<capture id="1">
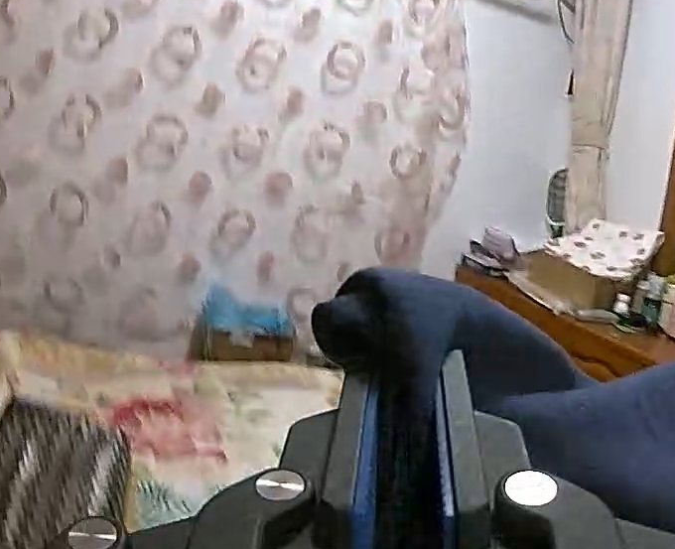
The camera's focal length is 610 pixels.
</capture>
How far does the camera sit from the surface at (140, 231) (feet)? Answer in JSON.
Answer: {"estimate_ft": 7.1}
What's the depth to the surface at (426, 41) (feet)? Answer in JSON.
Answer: {"estimate_ft": 7.7}
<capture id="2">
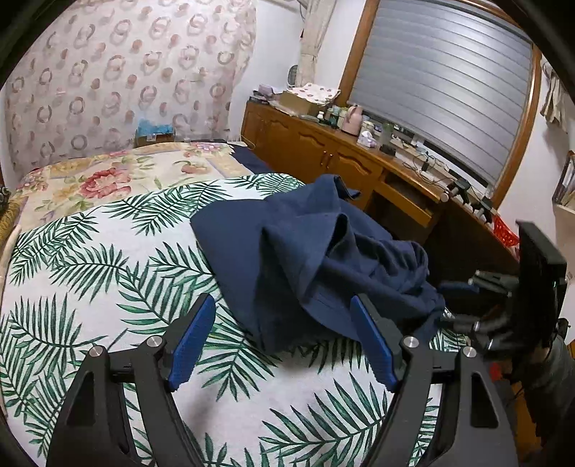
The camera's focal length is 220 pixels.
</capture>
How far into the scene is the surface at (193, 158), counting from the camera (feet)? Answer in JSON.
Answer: {"estimate_ft": 3.5}
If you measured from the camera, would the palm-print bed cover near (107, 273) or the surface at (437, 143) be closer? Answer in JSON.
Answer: {"estimate": "palm-print bed cover near (107, 273)"}
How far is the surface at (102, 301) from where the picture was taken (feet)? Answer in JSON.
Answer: {"estimate_ft": 0.5}
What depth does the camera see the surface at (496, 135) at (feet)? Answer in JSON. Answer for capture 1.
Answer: {"estimate_ft": 8.4}
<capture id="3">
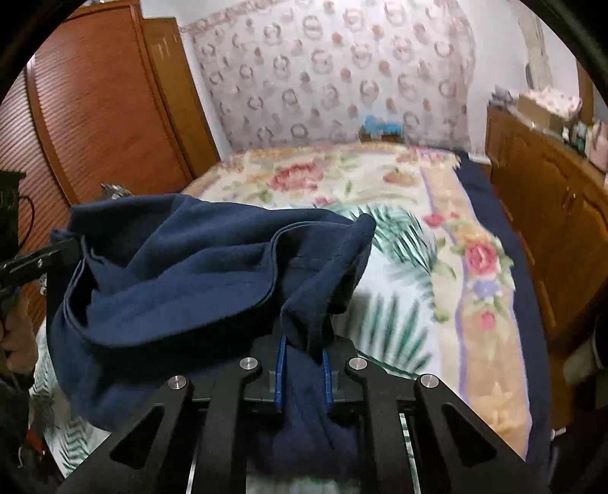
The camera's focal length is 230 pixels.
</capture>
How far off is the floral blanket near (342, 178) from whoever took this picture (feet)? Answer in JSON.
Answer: {"estimate_ft": 3.3}
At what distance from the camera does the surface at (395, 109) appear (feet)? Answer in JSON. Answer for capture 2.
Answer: {"estimate_ft": 4.3}
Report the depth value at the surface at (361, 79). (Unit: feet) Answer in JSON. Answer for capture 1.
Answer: {"estimate_ft": 7.5}
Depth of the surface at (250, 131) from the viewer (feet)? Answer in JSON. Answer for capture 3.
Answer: {"estimate_ft": 6.5}
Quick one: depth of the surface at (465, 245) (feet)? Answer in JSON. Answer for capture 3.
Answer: {"estimate_ft": 1.9}
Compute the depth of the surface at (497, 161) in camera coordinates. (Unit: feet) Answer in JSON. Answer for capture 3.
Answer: {"estimate_ft": 3.6}
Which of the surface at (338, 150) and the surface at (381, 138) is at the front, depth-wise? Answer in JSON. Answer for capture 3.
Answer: {"estimate": "surface at (338, 150)"}
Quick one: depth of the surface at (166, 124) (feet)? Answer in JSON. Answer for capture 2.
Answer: {"estimate_ft": 5.0}
